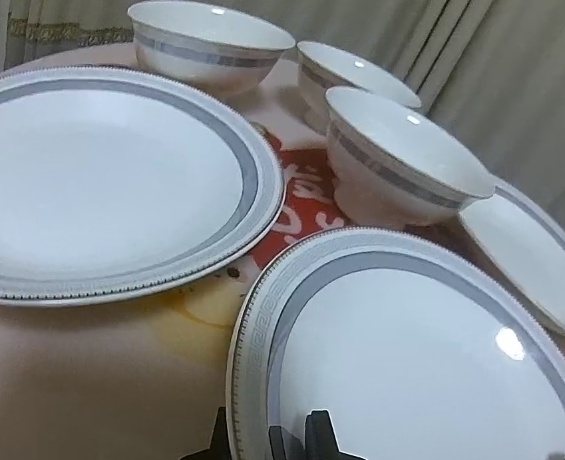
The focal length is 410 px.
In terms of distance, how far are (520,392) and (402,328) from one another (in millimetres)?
72

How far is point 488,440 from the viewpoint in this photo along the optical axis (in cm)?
15.2

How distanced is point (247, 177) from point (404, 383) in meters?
0.140

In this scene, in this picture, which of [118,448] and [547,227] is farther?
[547,227]

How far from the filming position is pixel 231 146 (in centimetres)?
26.0

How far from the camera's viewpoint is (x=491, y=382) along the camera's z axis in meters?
0.175

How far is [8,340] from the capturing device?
0.471ft

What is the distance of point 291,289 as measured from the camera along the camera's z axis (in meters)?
0.151

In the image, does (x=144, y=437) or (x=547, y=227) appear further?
(x=547, y=227)

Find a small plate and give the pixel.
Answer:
(543, 272)

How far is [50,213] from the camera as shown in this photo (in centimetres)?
19.0

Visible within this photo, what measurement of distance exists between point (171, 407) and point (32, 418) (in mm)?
56

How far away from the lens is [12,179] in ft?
0.634

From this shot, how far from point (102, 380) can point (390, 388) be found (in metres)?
0.117

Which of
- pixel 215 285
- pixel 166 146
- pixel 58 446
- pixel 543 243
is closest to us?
pixel 58 446

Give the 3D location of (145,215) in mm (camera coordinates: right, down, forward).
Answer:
(-70, -9, 210)

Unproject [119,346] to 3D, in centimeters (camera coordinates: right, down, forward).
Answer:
(-6.8, 4.7, 16.2)

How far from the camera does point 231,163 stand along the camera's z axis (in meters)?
0.251
